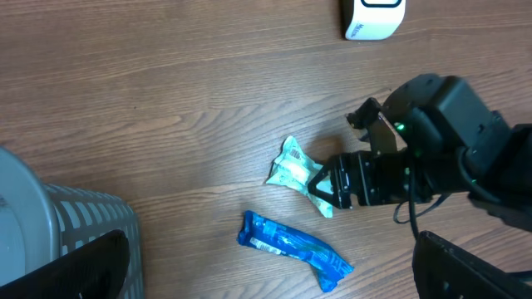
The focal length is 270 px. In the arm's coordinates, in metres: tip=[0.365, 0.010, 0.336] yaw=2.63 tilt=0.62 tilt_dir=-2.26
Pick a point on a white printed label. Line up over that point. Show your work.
White printed label: pixel (261, 245)
Going straight down, the gripper lands at: (240, 203)
Offset right in the picture ≈ 0.032 m
Offset up in the picture ≈ -0.061 m
Picture right, in the arm's axes = (cos(yaw), sin(yaw)) = (cos(2.63), sin(2.63)) = (-0.872, 0.490)
Picture up, in the arm's axes = (-sin(yaw), cos(yaw)) = (-0.490, -0.872)
Move = offset right * picture right + offset up * picture up = 0.032 * (-0.872, 0.490) + (-0.061) * (-0.490, -0.872) = (0.002, 0.069) m
Goal = tip + move = (0.365, 0.010) + (0.002, 0.069) = (0.367, 0.079) m
Length of the move = sqrt(0.002^2 + 0.069^2) = 0.069 m
Lined up already (within 0.02 m)? 0.069 >= 0.02, so no
